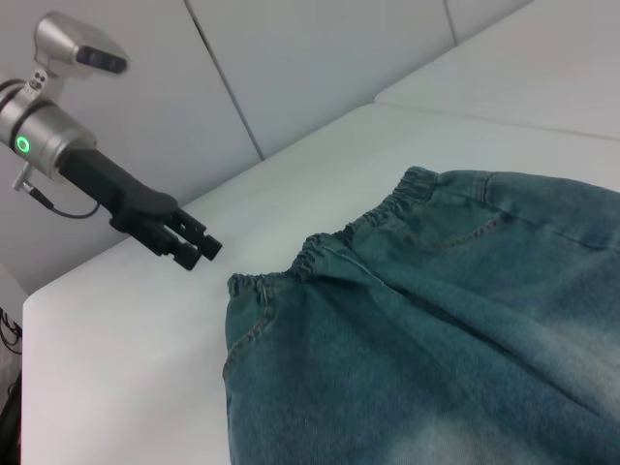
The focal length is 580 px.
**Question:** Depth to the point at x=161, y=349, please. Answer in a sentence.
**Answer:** The range from the camera to the point at x=161, y=349 is 22.3 in.

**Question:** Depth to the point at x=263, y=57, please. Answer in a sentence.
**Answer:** The range from the camera to the point at x=263, y=57 is 34.9 in.

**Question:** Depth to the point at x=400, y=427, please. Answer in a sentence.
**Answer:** The range from the camera to the point at x=400, y=427 is 14.0 in.

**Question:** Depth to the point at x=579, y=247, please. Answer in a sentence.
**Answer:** The range from the camera to the point at x=579, y=247 is 16.5 in.

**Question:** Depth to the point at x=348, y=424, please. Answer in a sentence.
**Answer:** The range from the camera to the point at x=348, y=424 is 14.5 in.

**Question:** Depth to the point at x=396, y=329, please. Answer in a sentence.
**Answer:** The range from the camera to the point at x=396, y=329 is 16.7 in.

